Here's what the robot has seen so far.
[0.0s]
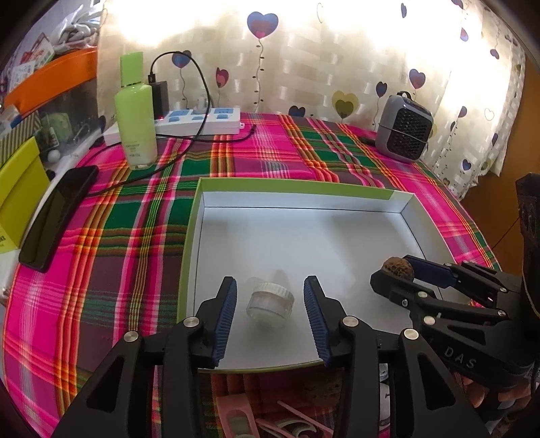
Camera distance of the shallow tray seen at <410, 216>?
21.2 cm

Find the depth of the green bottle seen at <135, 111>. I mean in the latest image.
17.1 cm

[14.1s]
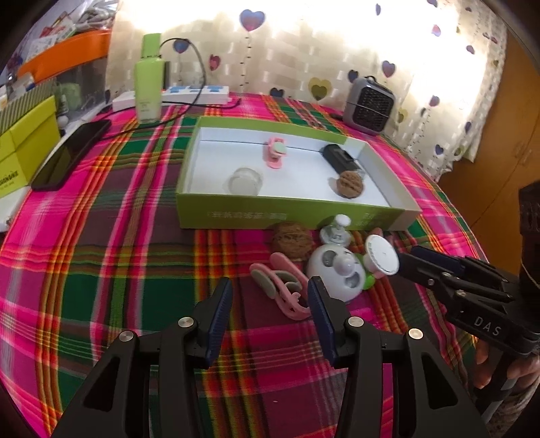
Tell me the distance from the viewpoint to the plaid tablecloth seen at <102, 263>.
11.7 cm

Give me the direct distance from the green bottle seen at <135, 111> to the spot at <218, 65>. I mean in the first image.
27.2 cm

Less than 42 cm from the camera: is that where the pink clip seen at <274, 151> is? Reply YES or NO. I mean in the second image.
YES

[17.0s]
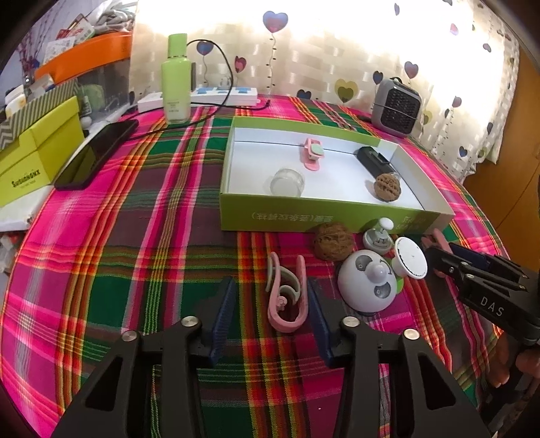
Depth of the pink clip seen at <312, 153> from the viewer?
20.7 cm

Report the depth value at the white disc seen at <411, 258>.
11.7 cm

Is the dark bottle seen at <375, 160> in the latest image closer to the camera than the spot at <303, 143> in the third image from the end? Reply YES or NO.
YES

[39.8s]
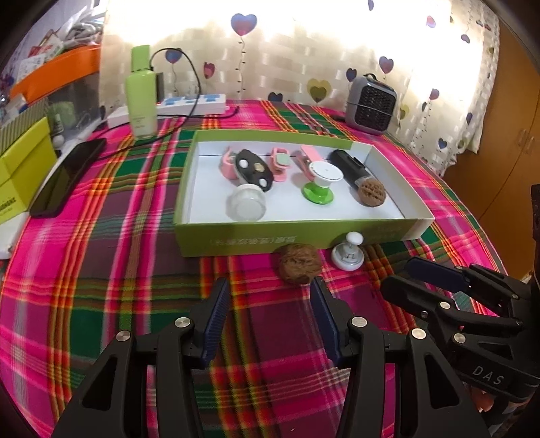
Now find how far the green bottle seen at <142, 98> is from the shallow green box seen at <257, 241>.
27.2 cm

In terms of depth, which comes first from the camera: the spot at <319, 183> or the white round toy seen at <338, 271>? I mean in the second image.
the white round toy seen at <338, 271>

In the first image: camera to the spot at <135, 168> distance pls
22.3 cm

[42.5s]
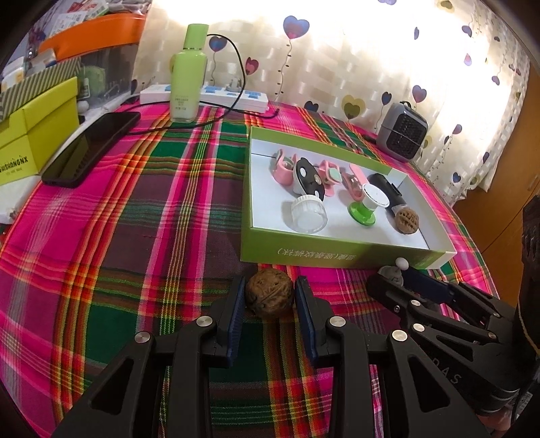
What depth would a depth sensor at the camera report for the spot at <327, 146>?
22.6 cm

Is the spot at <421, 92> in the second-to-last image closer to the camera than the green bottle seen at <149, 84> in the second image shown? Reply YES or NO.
NO

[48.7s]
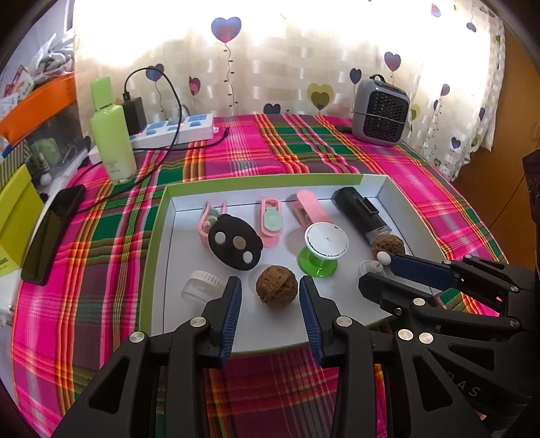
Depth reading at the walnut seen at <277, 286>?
13.1 cm

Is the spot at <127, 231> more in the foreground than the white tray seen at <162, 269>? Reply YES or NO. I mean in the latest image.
NO

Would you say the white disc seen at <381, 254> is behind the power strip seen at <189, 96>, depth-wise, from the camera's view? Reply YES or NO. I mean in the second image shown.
NO

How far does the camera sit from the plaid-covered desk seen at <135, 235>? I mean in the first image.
16.2 cm

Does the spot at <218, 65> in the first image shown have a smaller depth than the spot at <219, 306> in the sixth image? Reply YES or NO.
NO

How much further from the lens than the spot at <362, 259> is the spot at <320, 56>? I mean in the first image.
15.8 cm

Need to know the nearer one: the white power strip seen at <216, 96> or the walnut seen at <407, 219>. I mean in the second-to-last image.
the walnut

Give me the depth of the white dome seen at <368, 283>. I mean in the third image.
12.0 cm

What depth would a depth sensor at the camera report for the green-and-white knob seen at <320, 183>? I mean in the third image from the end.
19.0 cm

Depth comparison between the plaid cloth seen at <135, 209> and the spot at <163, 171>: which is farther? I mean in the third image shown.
the spot at <163, 171>

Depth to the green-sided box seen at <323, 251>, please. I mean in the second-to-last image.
13.2 cm

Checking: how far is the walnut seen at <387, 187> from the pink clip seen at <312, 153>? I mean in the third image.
8.7 cm

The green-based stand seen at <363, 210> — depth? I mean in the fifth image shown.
19.7 cm

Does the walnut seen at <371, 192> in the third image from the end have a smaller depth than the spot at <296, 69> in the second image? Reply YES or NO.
YES

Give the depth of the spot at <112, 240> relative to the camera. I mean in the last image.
17.2 cm

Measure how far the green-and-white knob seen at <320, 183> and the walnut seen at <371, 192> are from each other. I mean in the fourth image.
5.9 cm

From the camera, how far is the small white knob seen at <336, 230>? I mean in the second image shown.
15.9 cm

